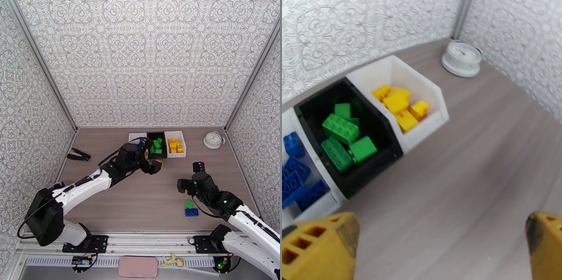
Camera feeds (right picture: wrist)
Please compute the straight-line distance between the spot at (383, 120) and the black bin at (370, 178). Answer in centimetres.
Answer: 9 cm.
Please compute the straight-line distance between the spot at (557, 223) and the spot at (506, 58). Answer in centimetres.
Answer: 66 cm.
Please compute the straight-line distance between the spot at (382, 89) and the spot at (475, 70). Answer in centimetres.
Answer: 27 cm.
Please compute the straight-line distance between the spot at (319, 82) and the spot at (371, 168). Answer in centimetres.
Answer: 33 cm.
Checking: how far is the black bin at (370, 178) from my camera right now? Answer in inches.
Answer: 11 in.
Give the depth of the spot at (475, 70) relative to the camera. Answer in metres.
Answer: 0.50 m.
